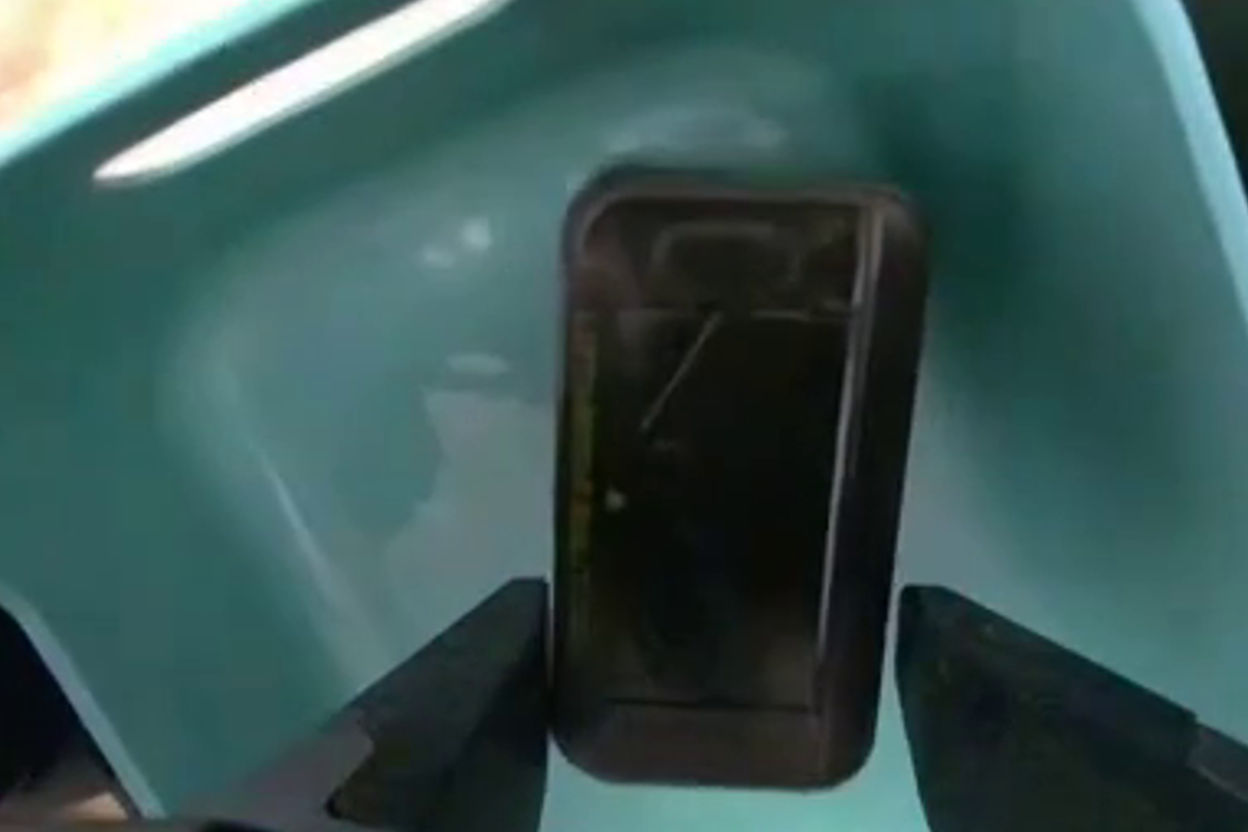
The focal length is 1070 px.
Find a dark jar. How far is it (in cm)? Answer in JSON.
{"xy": [725, 473], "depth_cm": 9.5}
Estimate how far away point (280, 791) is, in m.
0.064
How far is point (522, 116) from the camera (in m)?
0.158
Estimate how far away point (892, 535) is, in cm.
9.9
